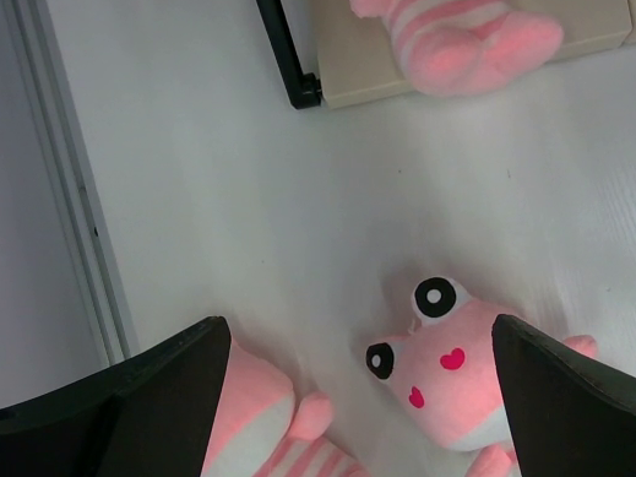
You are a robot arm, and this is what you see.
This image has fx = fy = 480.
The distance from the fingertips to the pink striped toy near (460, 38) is 21.6 cm.
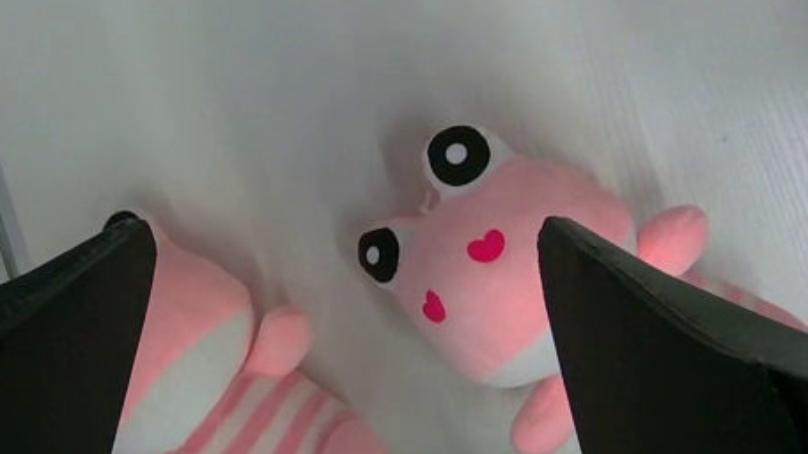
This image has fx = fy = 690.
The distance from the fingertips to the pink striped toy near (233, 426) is 22.7 cm.
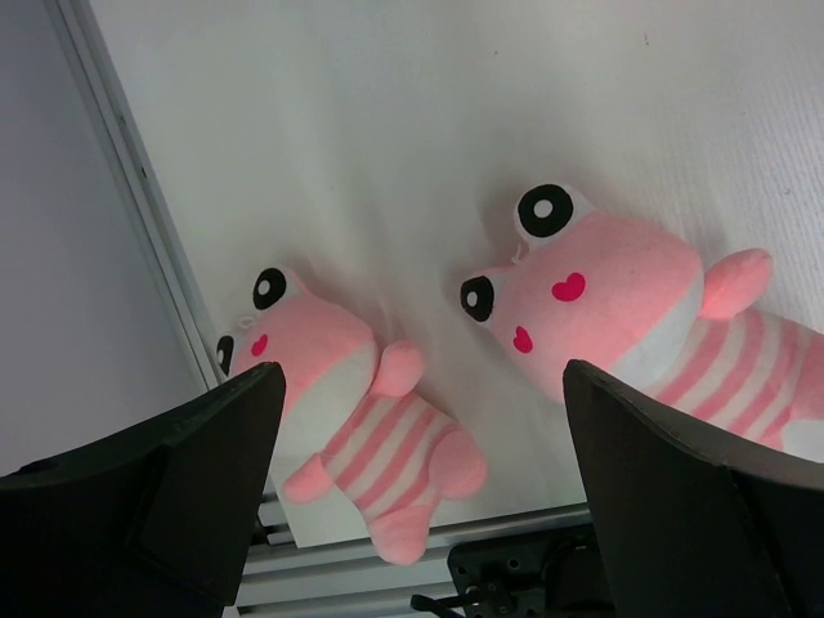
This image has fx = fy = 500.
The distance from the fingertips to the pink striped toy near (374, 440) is 17.3 cm.
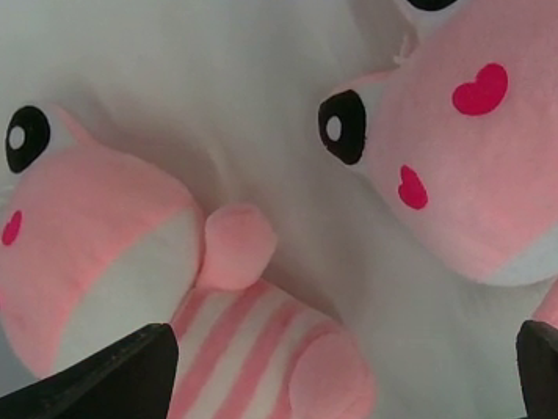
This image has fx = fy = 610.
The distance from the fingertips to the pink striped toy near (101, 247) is 12.2 cm.
